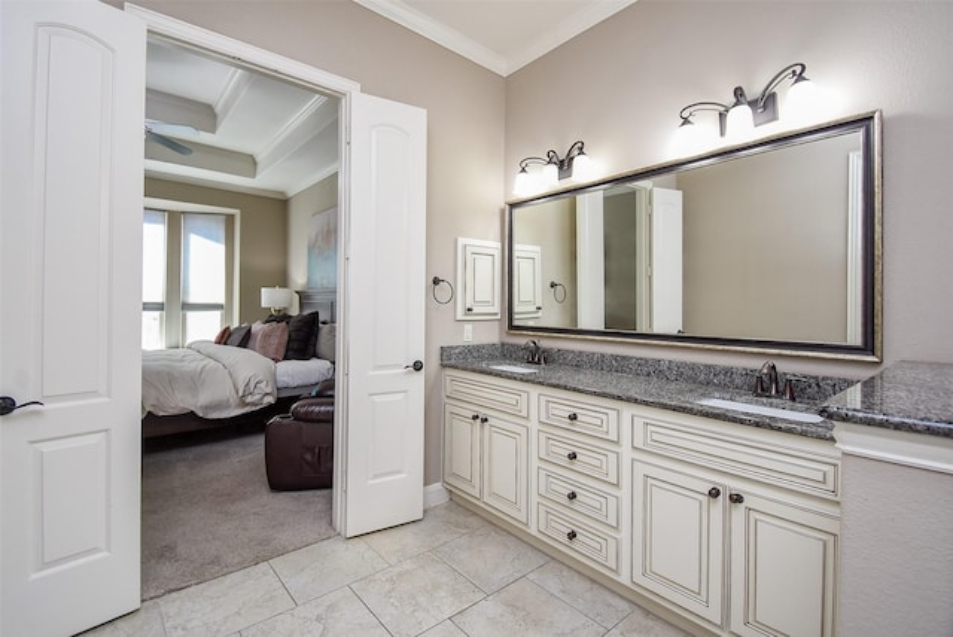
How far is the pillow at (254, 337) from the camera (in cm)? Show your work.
Opposite edges: (259, 320), (249, 349)
Actual size: about 34.8 cm
Size in pixels = sqrt((259 - 249)^2 + (349 - 320)^2) = 31 px
Focal length: about 430 px
Distance = focal length * actual size / size in pixels = 430 * 34.8 / 31 = 482.7 cm
